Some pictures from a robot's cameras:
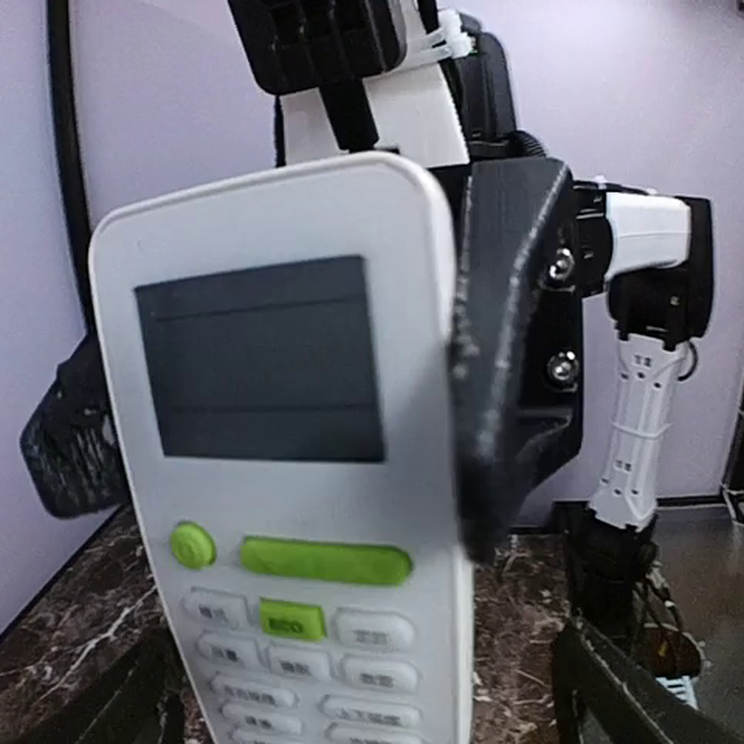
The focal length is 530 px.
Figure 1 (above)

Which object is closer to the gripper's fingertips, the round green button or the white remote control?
round green button
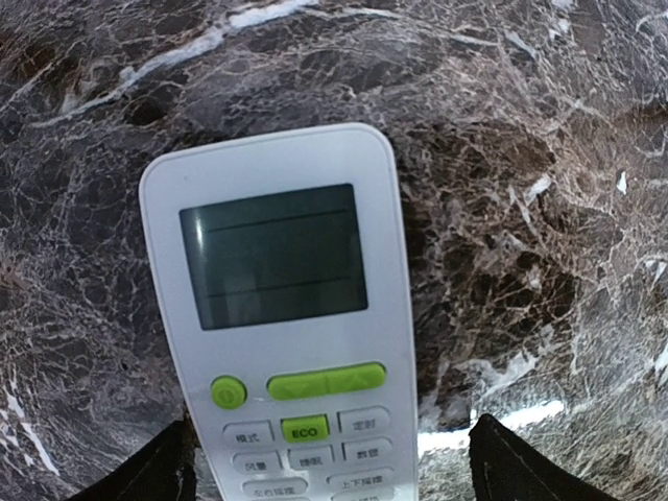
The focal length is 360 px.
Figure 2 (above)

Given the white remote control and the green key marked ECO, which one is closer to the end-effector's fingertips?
green key marked ECO
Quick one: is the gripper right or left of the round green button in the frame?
right
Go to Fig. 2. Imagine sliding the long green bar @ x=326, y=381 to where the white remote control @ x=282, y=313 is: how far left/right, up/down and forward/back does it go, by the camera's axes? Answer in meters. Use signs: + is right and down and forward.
-0.009, -0.016, -0.003
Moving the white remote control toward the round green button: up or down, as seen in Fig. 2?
down
